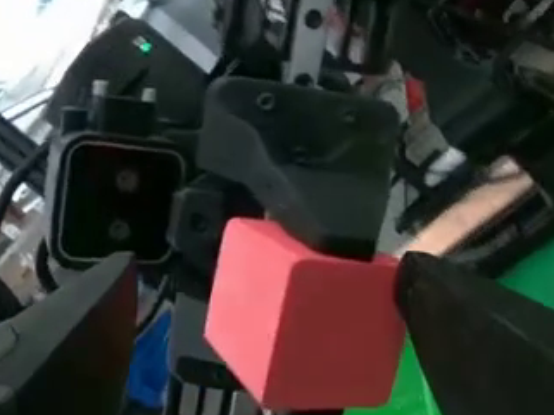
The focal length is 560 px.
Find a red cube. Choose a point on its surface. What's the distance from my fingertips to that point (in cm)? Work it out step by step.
Where the fingertips would meet: pixel (269, 273), depth ≈ 10.9 cm
Red cube: pixel (302, 308), depth ≈ 10.3 cm
Forward = object depth − fingertip depth = 10.3 − 10.9 = -0.6 cm
Right of the fingertips ≈ 0.6 cm
Down from the fingertips ≈ 0.6 cm
Straight-line distance = √(forward² + right² + down²) = √((-0.6)² + 0.6² + 0.6²) = 1.0 cm
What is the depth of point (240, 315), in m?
0.115
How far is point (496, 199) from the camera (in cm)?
58.9
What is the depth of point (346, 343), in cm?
10.5
